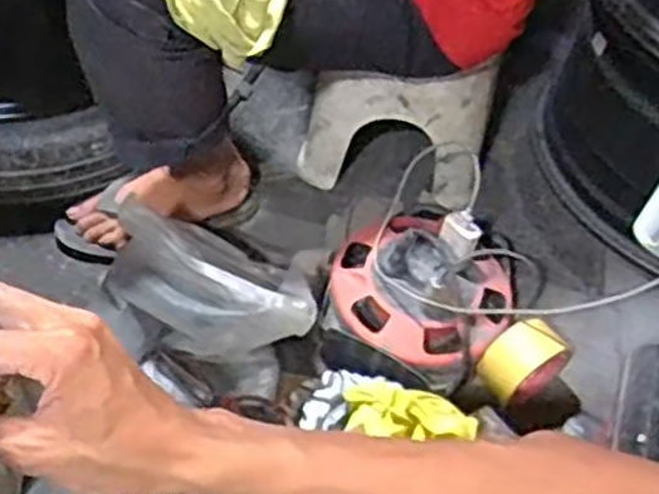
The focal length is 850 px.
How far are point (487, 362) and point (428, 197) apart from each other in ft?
0.963

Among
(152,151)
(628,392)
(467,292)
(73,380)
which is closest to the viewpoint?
(73,380)

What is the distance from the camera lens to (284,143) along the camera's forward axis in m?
1.231

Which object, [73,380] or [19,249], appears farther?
[19,249]

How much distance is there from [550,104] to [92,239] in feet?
2.250

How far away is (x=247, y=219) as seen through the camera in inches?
44.58

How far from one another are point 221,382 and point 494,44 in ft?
1.559

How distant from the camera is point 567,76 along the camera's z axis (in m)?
1.217

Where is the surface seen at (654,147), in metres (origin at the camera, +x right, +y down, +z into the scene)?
(0.382, -0.120, 1.033)

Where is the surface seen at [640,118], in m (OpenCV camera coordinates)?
(0.368, -0.155, 1.035)

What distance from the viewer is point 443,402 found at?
901mm

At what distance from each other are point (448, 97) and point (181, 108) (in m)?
0.373

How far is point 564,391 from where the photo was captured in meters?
1.004

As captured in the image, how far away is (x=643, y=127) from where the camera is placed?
1038mm

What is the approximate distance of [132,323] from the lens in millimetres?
899

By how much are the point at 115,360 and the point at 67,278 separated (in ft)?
2.113

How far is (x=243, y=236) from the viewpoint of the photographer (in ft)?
3.618

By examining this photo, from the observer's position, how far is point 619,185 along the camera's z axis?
1102 mm

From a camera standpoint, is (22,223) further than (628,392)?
Yes

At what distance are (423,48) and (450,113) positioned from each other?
0.182 meters

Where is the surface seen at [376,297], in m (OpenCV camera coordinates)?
(0.051, 0.054, 0.958)

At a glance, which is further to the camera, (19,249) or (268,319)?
(19,249)

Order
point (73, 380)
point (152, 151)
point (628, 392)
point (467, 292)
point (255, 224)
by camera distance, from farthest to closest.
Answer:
point (255, 224), point (467, 292), point (152, 151), point (628, 392), point (73, 380)
